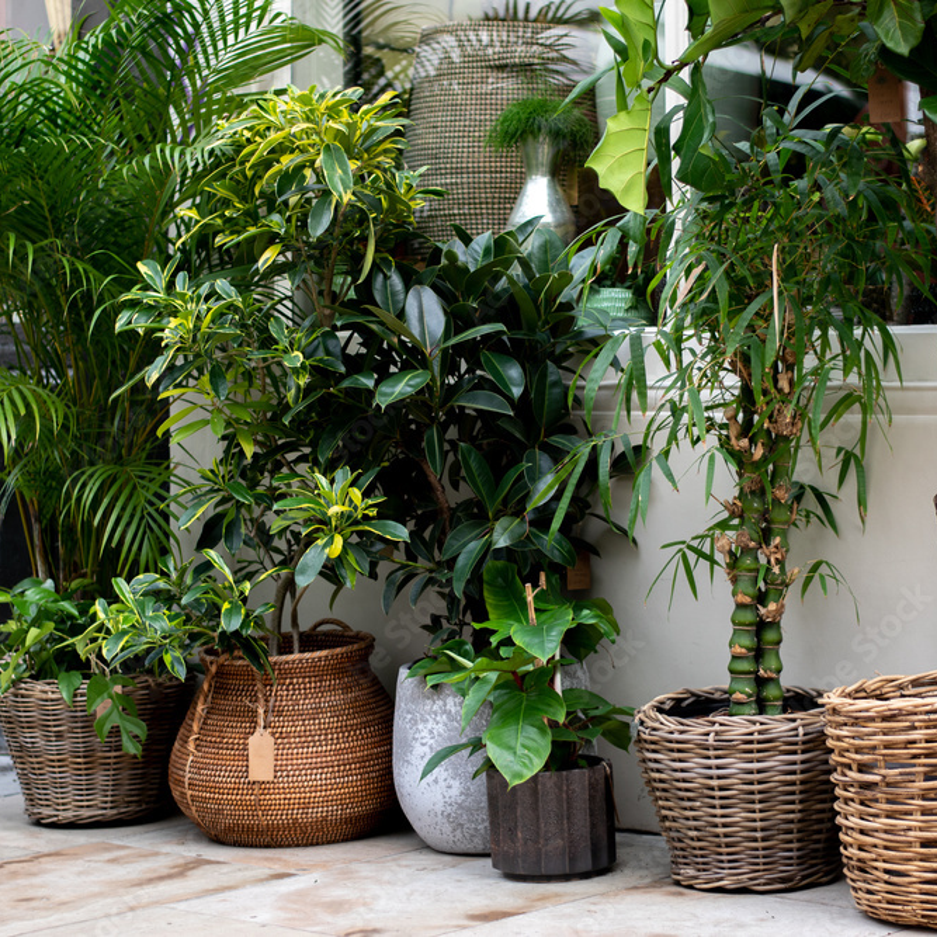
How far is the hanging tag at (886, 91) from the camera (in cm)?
276.6
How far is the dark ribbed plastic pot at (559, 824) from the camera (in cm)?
296.1
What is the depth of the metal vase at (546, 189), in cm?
384.2
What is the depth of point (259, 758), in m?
3.330
